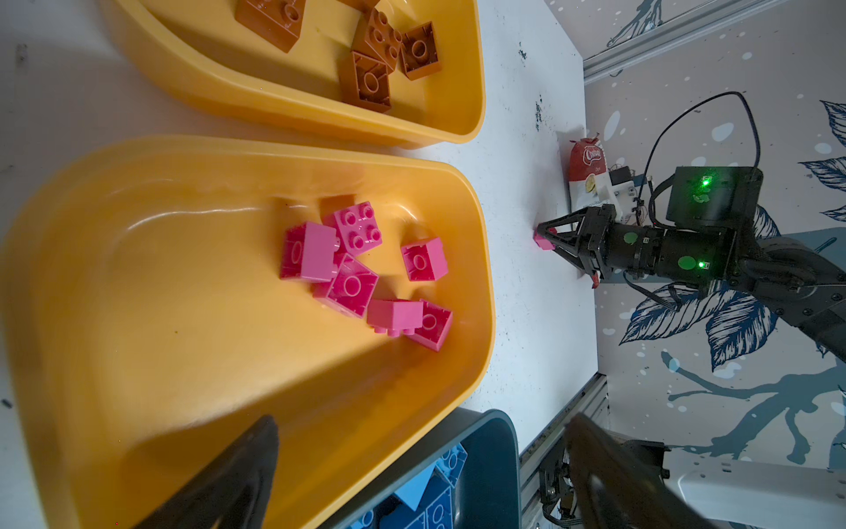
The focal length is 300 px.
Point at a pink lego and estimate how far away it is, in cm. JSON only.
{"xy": [424, 259], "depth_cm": 25.5}
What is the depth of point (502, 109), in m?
0.423
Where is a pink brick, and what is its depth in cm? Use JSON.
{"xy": [395, 316], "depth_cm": 21.7}
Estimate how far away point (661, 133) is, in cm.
66.3
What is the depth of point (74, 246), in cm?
11.1
